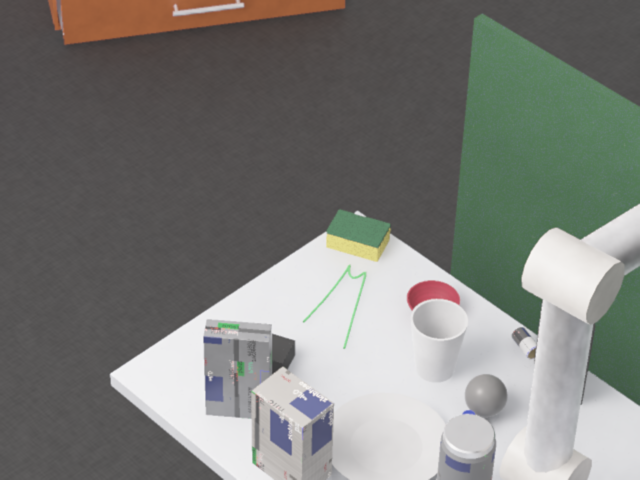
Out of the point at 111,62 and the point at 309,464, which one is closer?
the point at 309,464

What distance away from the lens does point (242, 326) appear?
9.359 ft

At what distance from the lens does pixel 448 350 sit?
2.956 meters

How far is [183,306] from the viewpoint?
397.8cm

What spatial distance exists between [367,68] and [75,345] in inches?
43.35

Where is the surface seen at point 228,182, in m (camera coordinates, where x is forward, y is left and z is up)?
(4.261, 0.203, 0.128)

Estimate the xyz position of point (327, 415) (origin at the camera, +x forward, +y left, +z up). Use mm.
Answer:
(2768, -11, -253)

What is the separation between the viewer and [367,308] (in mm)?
3133

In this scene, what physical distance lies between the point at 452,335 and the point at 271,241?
1.158 metres

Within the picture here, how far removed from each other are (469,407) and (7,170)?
5.488ft

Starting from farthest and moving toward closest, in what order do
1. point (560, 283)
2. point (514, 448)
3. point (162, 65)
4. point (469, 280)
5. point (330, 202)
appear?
point (162, 65)
point (330, 202)
point (469, 280)
point (514, 448)
point (560, 283)

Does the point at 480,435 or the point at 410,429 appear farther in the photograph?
the point at 410,429

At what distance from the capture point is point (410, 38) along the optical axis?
465.5cm

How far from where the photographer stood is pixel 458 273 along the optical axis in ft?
12.060

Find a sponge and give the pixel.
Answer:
(358, 235)

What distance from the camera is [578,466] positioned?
2653 millimetres

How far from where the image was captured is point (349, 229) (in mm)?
3213

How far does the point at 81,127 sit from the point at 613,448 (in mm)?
1858

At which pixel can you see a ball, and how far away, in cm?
(486, 395), 292.1 cm
